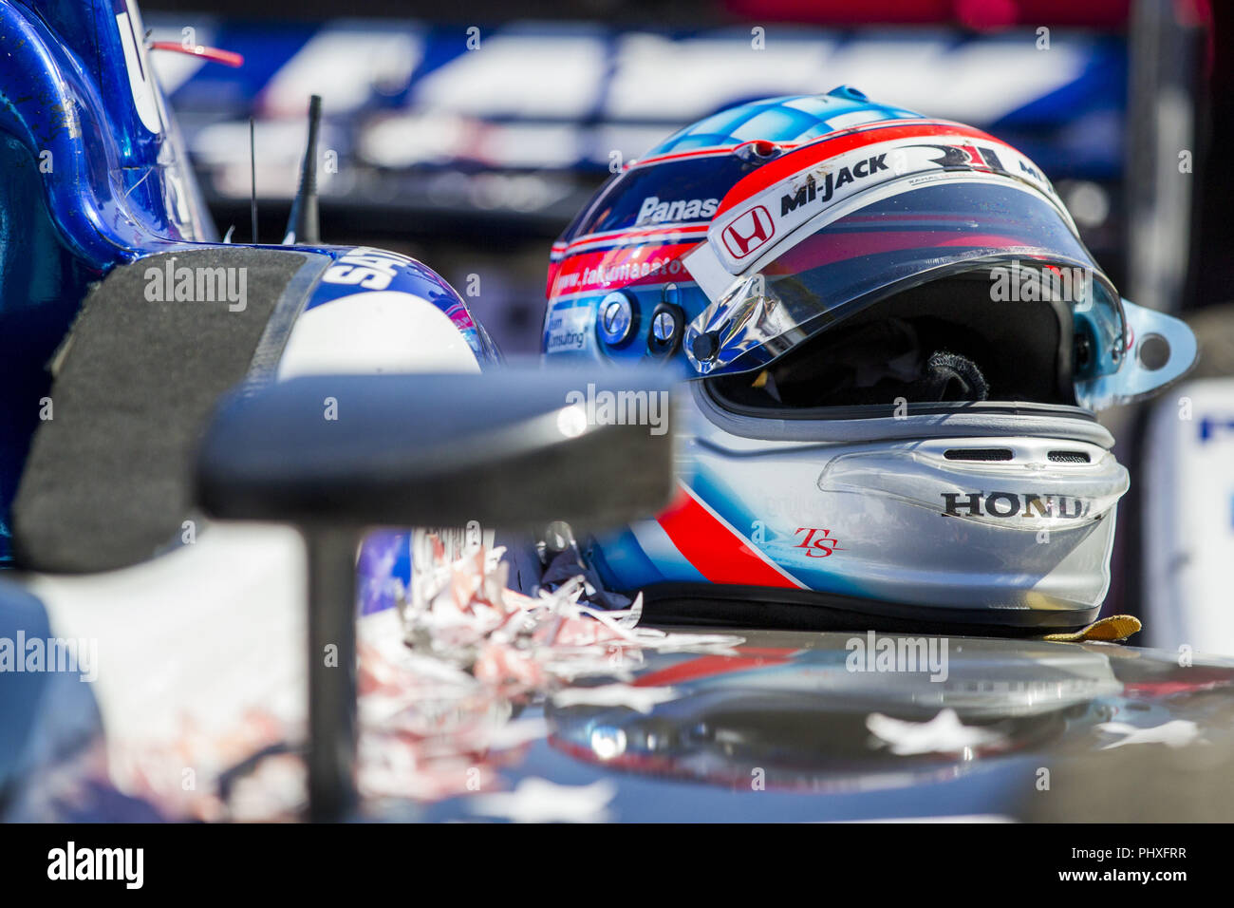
Is the racing helmet's width bigger than 20 centimeters? Return a boolean.
True
distance from camera to the yellow fabric? Report lengths in centimetres. Tell me briefly.
94.2 centimeters or so.
